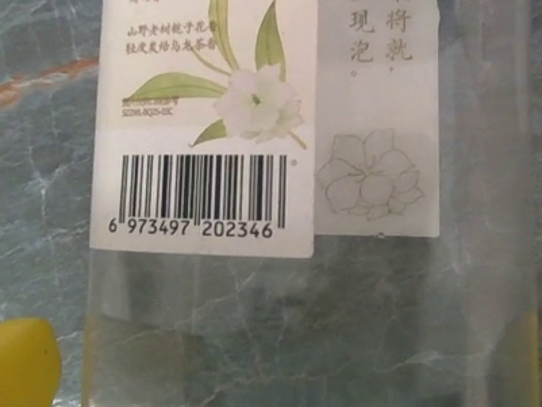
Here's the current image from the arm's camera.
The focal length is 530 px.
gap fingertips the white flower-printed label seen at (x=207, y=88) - 2.0 inches.
